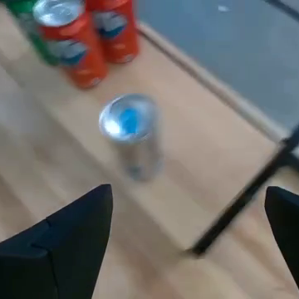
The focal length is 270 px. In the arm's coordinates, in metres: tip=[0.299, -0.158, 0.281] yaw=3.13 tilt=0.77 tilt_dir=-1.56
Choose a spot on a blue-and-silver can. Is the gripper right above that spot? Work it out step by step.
Blue-and-silver can: pixel (129, 134)
Where the gripper would land: (183, 243)
Gap right in the picture ≈ -0.051 m
Gap up in the picture ≈ 0.083 m
Picture right, in the arm's axes = (cos(yaw), sin(yaw)) = (cos(3.13), sin(3.13)) = (-1.000, 0.012)
Picture up, in the arm's axes = (-sin(yaw), cos(yaw)) = (-0.012, -1.000)
Move = gap right × picture right + gap up × picture up = -0.051 × (-1.000, 0.012) + 0.083 × (-0.012, -1.000) = (0.050, -0.084) m
Goal = tip + move = (0.299, -0.158) + (0.050, -0.084) = (0.349, -0.242) m
Length of the move = √(0.050² + (-0.084)²) = 0.098 m
Lined up (within 0.02 m)? 0.098 ≥ 0.02, so no
